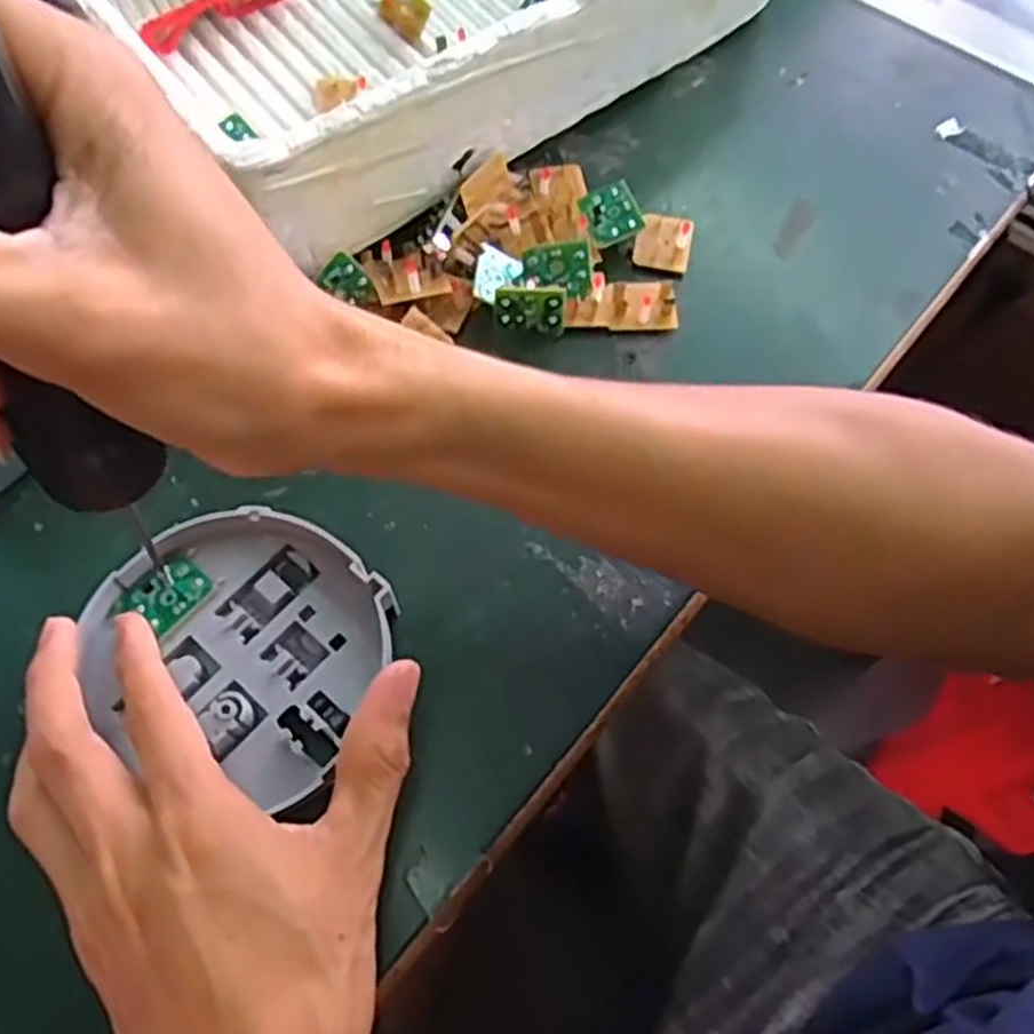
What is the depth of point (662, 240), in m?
0.40
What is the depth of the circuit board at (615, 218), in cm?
40.2
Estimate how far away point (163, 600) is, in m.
0.31
